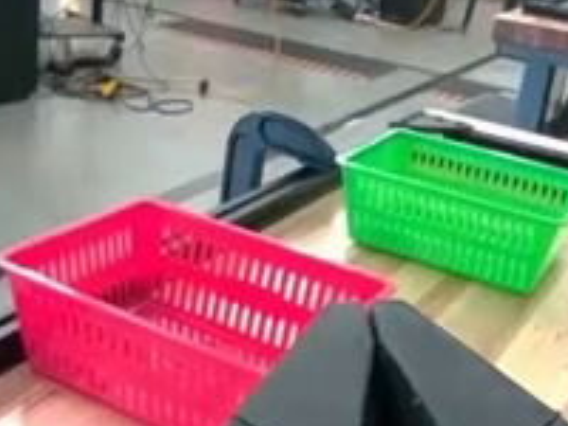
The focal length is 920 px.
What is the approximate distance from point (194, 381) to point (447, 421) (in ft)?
1.007

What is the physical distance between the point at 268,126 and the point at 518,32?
1197 millimetres

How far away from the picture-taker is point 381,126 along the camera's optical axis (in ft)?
13.252

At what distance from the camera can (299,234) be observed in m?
0.626

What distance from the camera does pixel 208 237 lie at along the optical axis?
1.553ft

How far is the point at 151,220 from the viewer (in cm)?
48.3

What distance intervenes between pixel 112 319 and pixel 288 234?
10.06 inches

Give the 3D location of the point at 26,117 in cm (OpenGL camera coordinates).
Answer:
(-101.4, 37.6, -362.8)

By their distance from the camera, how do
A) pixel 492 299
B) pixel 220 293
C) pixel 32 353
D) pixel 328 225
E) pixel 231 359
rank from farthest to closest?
pixel 328 225
pixel 492 299
pixel 220 293
pixel 32 353
pixel 231 359

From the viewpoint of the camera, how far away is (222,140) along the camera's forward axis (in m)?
3.639

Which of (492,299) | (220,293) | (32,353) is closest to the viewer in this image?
(32,353)

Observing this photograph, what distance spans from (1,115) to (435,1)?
281.8 cm

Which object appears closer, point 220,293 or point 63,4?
point 220,293

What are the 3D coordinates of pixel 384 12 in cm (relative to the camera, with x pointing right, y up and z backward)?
(61.5, 122.1, -558.0)

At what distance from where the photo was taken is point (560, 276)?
1.999ft

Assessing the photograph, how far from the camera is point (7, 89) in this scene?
375.2 centimetres

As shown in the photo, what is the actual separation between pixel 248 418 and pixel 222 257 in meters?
0.407

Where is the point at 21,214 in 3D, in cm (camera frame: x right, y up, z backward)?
(-78.6, -0.4, -276.1)

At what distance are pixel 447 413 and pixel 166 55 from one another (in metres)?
4.859

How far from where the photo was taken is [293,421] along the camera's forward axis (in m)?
0.074

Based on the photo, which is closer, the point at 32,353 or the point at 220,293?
the point at 32,353

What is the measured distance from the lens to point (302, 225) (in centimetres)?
64.2
